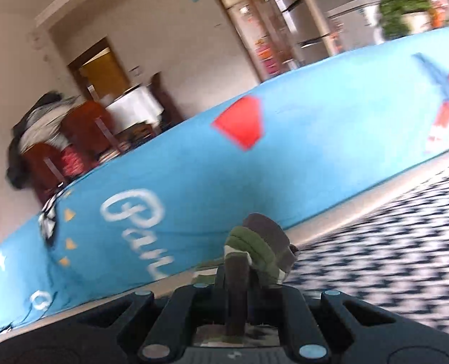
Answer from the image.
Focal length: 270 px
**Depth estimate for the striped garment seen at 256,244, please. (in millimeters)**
About 124 mm.

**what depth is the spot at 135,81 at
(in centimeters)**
I'd estimate 379.7 cm.

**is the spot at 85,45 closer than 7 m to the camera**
yep

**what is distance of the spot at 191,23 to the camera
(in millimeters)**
3495 mm or so.

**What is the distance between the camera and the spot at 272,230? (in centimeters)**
Around 12.9 cm.

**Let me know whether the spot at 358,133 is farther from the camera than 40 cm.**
nope

